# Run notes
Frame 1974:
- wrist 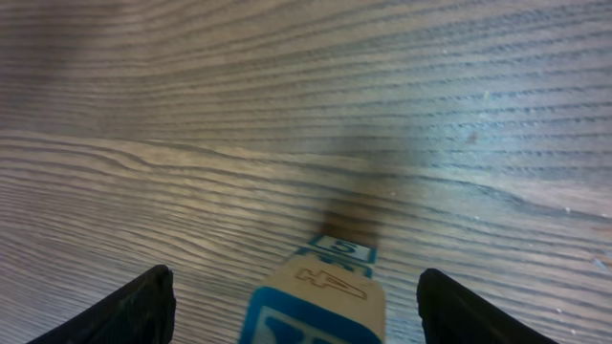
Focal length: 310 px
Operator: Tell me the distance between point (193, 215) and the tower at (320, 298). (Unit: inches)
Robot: 4.7 inches.
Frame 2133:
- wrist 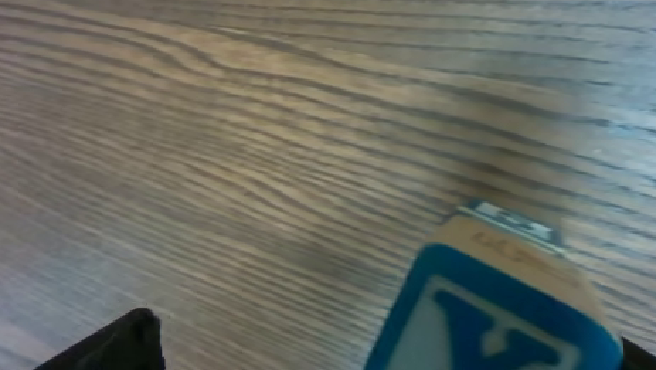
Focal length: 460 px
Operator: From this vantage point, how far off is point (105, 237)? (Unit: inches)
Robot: 8.6 inches.
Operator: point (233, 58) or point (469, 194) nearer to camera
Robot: Point (469, 194).
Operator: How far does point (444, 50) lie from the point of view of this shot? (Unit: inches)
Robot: 5.9 inches.
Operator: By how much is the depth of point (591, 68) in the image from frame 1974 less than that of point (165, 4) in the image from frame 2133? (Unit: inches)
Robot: 2.7 inches.
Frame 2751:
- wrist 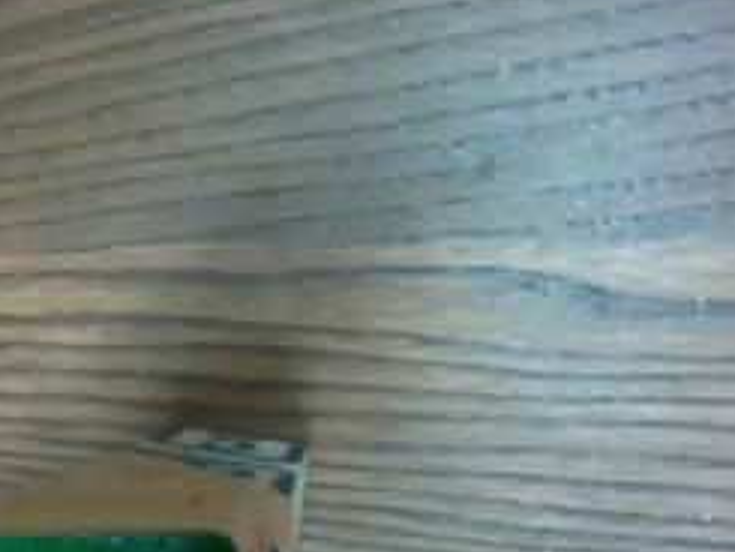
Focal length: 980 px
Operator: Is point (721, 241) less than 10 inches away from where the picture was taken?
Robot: Yep.
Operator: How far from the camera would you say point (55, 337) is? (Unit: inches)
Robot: 8.1 inches.
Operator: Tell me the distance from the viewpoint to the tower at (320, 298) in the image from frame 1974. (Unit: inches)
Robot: 3.0 inches.
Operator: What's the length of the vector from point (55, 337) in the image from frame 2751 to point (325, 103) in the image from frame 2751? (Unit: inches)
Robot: 3.0 inches.
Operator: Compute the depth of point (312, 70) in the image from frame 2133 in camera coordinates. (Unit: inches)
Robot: 6.7 inches.
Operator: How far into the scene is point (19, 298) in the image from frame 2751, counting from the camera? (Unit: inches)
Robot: 8.1 inches.
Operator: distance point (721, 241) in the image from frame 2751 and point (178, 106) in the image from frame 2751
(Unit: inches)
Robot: 4.4 inches.
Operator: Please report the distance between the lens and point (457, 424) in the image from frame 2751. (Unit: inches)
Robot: 8.1 inches.
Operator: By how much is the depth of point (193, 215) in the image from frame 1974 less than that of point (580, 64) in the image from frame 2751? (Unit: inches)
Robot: 1.4 inches.
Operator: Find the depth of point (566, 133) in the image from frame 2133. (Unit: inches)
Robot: 5.4 inches.
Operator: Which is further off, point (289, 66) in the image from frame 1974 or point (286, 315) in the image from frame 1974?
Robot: Point (289, 66) in the image from frame 1974.
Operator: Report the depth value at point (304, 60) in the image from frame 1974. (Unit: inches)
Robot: 6.4 inches.
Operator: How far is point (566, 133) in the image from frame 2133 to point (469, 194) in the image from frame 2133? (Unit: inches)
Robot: 1.4 inches.
